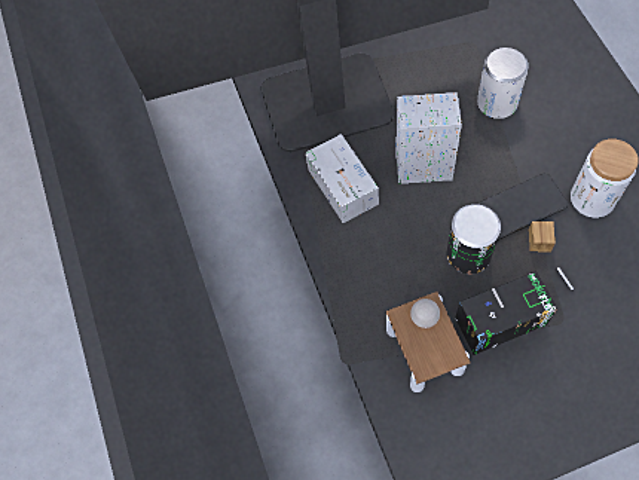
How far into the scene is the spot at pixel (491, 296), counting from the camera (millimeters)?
around 1031 millimeters
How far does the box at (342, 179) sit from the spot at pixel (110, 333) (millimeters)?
around 475 millimeters
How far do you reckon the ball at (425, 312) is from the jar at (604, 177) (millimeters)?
around 352 millimeters
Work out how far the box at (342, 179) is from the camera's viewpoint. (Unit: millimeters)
around 1161 millimeters
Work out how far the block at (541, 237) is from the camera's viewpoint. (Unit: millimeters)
around 1110 millimeters
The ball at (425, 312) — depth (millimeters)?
around 991 millimeters
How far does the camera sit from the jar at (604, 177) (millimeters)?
around 1048 millimeters
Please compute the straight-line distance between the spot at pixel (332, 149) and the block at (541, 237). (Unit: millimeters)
around 377 millimeters
